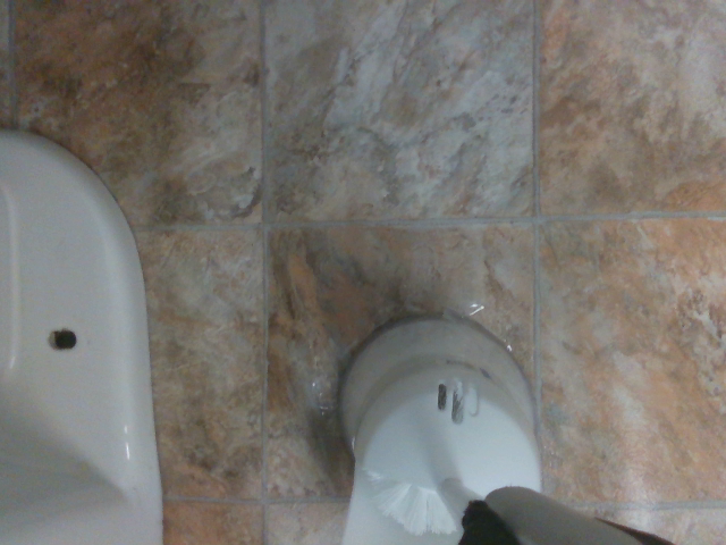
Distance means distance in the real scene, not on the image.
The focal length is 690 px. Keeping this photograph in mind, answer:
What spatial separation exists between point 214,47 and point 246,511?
0.347 m

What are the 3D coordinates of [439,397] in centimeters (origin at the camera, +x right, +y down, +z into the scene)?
(3.6, 6.4, 33.2)

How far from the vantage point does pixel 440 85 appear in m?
0.507

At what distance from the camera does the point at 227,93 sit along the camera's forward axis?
520mm

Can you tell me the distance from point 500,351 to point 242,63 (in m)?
0.286

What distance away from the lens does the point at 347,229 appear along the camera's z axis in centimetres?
51.1

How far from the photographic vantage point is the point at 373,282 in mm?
509

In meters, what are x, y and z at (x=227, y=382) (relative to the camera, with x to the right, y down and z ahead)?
(-0.104, 0.088, 0.518)

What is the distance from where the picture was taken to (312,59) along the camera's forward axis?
0.516 metres

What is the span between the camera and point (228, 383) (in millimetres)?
517

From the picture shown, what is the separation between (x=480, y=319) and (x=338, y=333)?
0.105 meters

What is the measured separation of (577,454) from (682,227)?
177 mm

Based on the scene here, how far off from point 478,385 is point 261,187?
0.811 feet

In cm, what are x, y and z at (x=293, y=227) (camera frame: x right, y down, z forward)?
(-5.4, -2.8, 51.5)

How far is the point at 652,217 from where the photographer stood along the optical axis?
0.490 m

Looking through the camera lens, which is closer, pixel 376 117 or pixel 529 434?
pixel 529 434

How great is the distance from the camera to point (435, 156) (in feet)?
1.663

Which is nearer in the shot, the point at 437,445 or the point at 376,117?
the point at 437,445

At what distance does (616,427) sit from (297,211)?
10.87 inches

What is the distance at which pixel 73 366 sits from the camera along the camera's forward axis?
1.657 ft
